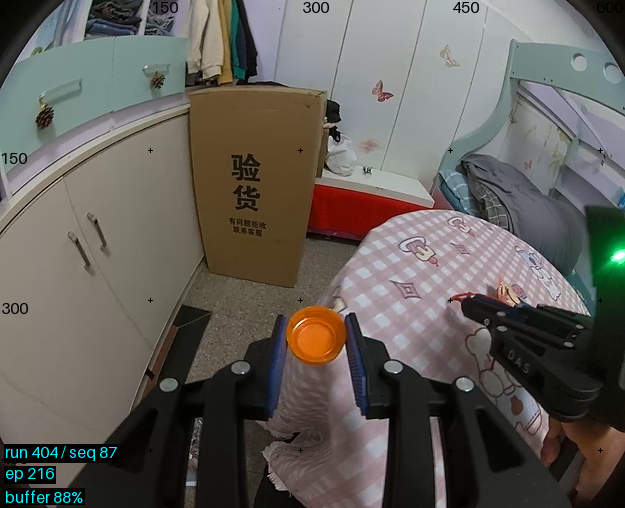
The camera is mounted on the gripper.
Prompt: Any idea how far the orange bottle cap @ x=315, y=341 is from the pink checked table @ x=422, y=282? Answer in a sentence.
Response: A straight line from the orange bottle cap @ x=315, y=341 to the pink checked table @ x=422, y=282 would be 163 mm long.

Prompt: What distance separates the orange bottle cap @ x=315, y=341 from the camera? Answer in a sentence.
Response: The distance from the camera to the orange bottle cap @ x=315, y=341 is 108 mm.

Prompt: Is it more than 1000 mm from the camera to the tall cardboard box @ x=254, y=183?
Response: no

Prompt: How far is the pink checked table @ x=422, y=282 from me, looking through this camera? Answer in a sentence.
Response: The pink checked table @ x=422, y=282 lies at roughly 228 mm from the camera.

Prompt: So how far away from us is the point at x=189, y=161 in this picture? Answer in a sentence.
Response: The distance from the camera to the point at x=189, y=161 comes out to 747 mm.

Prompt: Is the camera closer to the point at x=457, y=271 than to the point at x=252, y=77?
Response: yes

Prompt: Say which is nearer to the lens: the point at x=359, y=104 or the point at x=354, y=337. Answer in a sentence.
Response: Of the point at x=359, y=104 and the point at x=354, y=337, the lower depth value goes to the point at x=354, y=337.

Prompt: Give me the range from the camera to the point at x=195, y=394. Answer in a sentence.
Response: Seen from the camera, the point at x=195, y=394 lies at a depth of 63 mm.

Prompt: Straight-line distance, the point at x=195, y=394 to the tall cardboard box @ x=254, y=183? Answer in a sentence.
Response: The distance of the point at x=195, y=394 from the tall cardboard box @ x=254, y=183 is about 793 mm.

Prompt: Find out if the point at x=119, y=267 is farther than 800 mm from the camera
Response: no

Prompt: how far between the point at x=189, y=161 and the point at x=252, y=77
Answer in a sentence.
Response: The segment joining the point at x=189, y=161 and the point at x=252, y=77 has a length of 670 mm.

